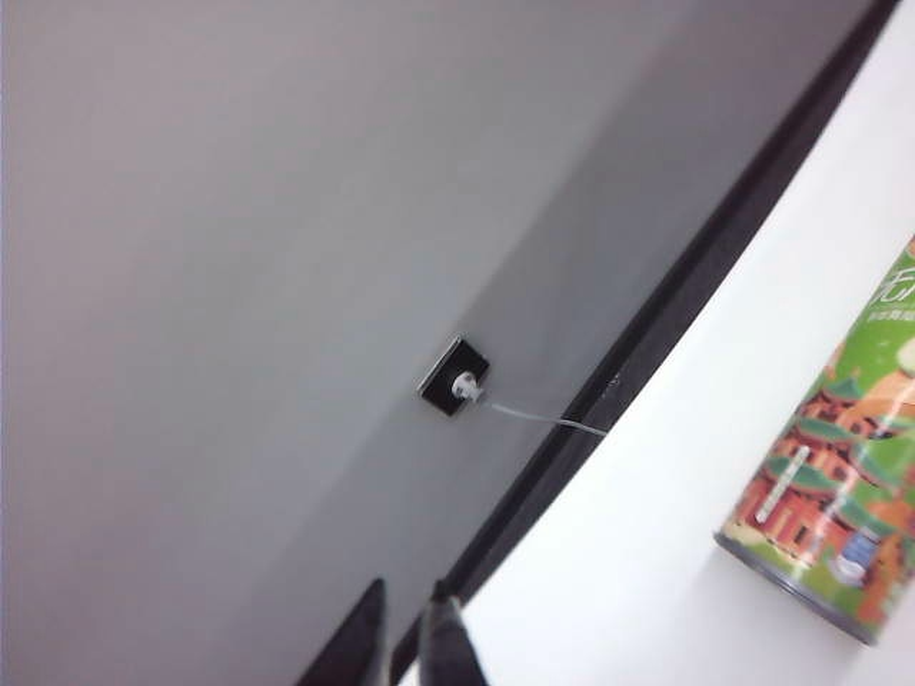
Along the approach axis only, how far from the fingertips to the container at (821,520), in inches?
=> That'd be 4.4 inches.
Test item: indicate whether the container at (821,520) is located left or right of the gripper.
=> Confirmed: right.
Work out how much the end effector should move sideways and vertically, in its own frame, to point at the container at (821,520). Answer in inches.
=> Shift 5.3 inches right and 3.5 inches down.
